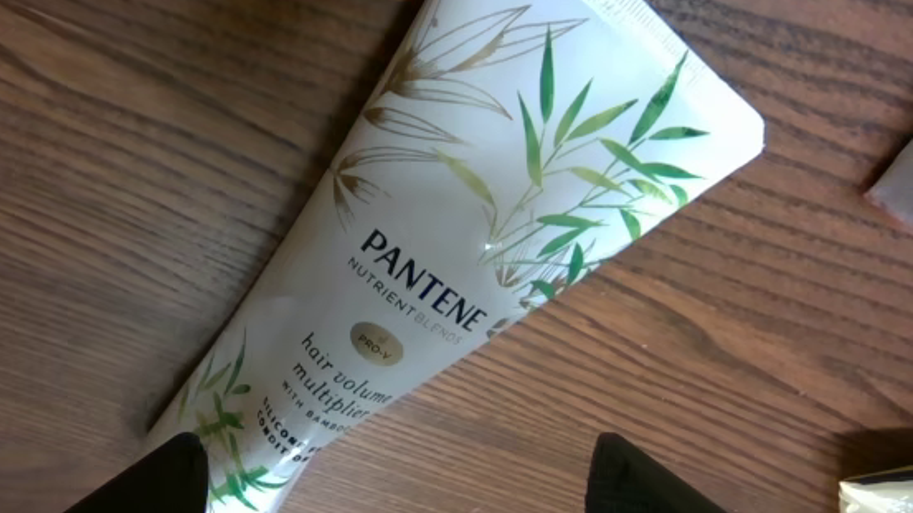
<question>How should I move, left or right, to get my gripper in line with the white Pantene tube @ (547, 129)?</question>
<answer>right</answer>
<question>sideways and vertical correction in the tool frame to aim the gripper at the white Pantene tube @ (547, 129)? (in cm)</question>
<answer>3.3 to the right, 5.1 up</answer>
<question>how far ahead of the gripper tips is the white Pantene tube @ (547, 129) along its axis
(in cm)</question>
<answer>3.9</answer>
